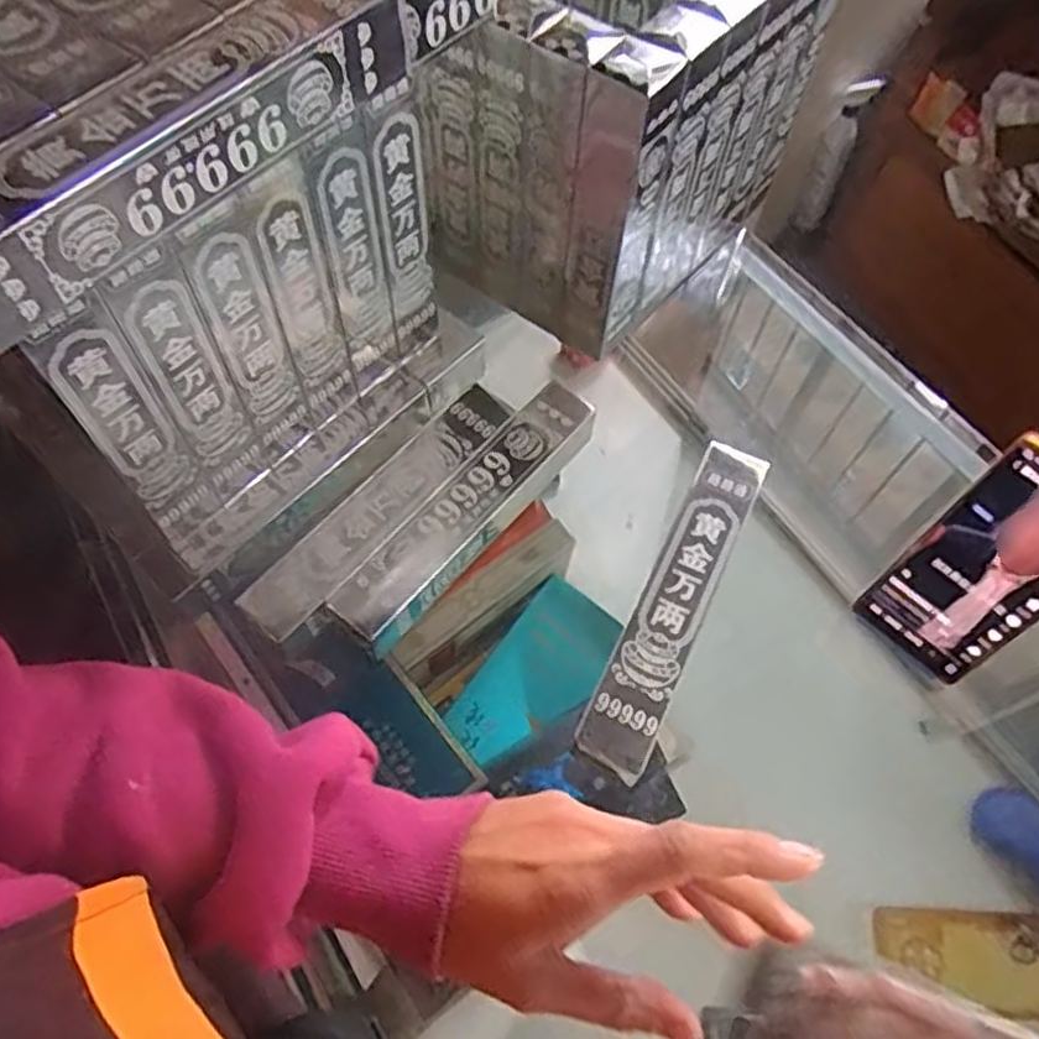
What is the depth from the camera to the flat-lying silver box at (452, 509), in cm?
53.4
